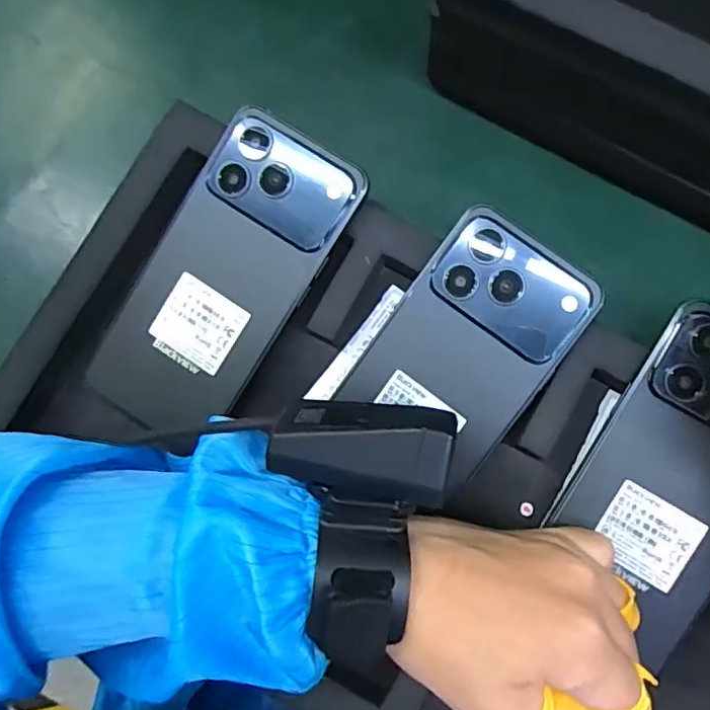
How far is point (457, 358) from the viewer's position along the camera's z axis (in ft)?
0.898

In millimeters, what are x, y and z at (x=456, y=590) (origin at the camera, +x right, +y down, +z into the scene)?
(38, 87, 216)

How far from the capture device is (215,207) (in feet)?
0.947

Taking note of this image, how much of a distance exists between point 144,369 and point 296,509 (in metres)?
0.118

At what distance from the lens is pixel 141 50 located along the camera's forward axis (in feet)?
1.164

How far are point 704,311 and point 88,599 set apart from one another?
0.272 m

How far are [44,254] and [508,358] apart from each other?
272mm

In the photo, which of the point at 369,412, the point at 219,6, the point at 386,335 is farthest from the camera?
the point at 219,6

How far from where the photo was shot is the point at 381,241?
291mm

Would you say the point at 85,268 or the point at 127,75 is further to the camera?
the point at 127,75

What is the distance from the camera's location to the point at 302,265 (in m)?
0.282

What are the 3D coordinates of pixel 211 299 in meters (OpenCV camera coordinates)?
(-0.069, -0.028, 0.295)

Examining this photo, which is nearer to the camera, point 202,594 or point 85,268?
point 202,594

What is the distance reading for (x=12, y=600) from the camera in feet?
0.689

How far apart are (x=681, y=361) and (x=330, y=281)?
6.50 inches

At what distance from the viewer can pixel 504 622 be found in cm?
20.7

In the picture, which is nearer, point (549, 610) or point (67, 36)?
point (549, 610)

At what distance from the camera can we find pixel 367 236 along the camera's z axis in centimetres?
29.1

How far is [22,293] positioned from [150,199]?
0.381 feet

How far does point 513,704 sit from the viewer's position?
0.206m

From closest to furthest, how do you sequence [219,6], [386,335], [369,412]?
[369,412] < [386,335] < [219,6]

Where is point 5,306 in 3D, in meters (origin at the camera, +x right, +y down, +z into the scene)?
(-0.200, -0.028, 0.356)

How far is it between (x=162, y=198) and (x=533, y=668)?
0.267 metres
